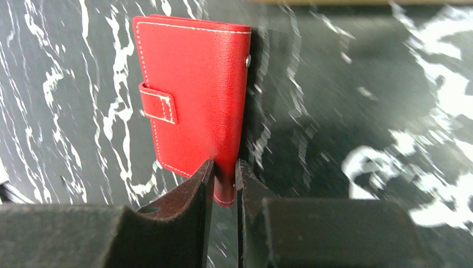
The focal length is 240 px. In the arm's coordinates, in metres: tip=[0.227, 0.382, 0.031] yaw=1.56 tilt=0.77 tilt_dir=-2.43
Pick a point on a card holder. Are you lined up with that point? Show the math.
Card holder: pixel (192, 50)
Where the gripper would land, going straight down: (224, 165)
Offset right in the image ≈ -0.010 m
Offset up in the image ≈ 0.067 m
Image right, in the arm's axes = (cos(yaw), sin(yaw)) = (cos(1.56), sin(1.56)) = (0.011, 1.000)
Image up, in the arm's axes = (-sin(yaw), cos(yaw)) = (-1.000, 0.011)
Move = offset right × image right + offset up × image up = -0.010 × (0.011, 1.000) + 0.067 × (-1.000, 0.011) = (-0.067, -0.009) m
Target = tip + move = (0.227, 0.382) + (-0.067, -0.009) = (0.160, 0.373) m
Distance to move = √((-0.067)² + (-0.009)²) = 0.068 m
Lined up (within 0.02 m)? 0.068 ≥ 0.02, so no
